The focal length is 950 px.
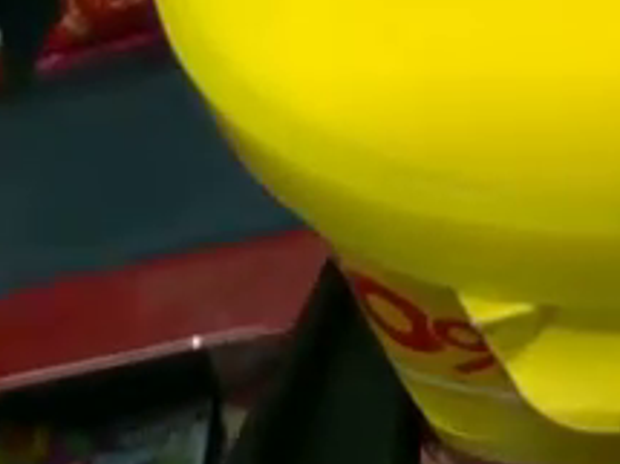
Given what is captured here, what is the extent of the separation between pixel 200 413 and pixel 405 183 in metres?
0.831

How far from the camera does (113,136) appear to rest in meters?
0.479

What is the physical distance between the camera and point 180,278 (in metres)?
0.398

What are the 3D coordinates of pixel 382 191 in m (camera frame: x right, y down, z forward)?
(0.004, -0.002, 0.055)

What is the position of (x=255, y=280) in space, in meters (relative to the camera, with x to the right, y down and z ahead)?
(-0.020, 0.020, 0.394)

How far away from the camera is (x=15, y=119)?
52.0 centimetres

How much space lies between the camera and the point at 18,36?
57.6 cm

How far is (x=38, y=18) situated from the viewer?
1.894ft

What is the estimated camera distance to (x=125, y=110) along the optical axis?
0.495 metres

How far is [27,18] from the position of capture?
22.92 inches

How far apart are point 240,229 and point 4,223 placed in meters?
0.118

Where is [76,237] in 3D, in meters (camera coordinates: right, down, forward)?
(-0.095, 0.003, 0.426)

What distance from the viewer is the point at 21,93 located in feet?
1.769

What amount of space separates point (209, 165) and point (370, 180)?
386mm

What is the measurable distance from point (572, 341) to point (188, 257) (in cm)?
34.1

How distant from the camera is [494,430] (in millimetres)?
76
